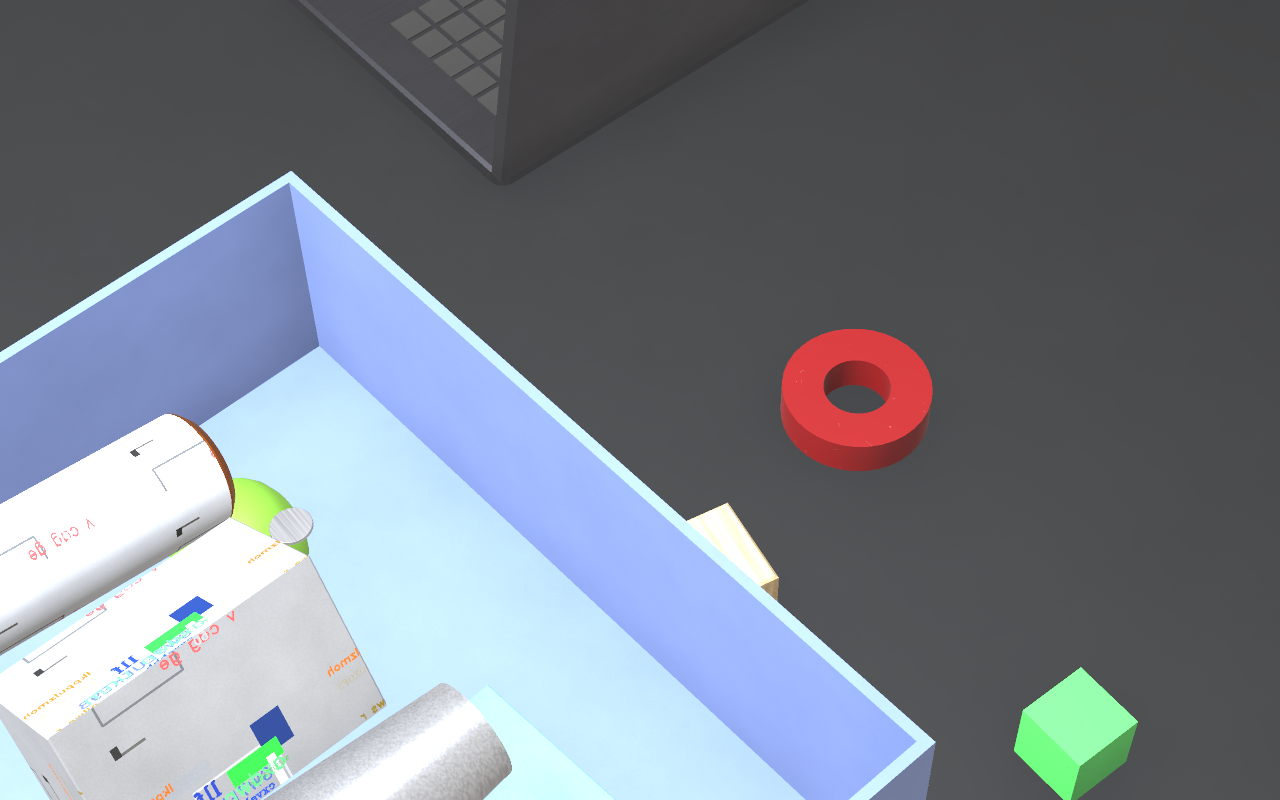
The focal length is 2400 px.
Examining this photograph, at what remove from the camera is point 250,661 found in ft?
3.01

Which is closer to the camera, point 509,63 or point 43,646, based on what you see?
point 43,646

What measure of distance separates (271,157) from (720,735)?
416 millimetres

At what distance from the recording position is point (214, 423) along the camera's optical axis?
3.754 feet

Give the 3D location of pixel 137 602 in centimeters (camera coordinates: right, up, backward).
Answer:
(-19.8, -8.0, -94.4)

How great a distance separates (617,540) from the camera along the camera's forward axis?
3.339 ft

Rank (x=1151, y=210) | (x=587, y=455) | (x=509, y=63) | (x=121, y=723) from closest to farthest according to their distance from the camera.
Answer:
(x=121, y=723), (x=587, y=455), (x=509, y=63), (x=1151, y=210)

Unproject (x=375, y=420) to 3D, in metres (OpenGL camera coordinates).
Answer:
(-0.126, -0.010, -1.144)

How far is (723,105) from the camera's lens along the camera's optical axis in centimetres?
127.5

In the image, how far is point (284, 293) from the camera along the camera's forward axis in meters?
1.13

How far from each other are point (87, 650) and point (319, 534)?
0.638 feet

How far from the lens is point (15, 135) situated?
4.156 ft

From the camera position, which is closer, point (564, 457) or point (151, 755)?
point (151, 755)

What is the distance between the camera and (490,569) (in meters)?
1.09

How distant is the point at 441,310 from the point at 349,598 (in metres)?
0.14

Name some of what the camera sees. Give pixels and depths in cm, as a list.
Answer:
- coin [291,526]: 103.5 cm
- block [1075,735]: 100.0 cm

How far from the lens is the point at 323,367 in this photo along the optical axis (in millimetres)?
1165

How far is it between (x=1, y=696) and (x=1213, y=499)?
55.2 centimetres
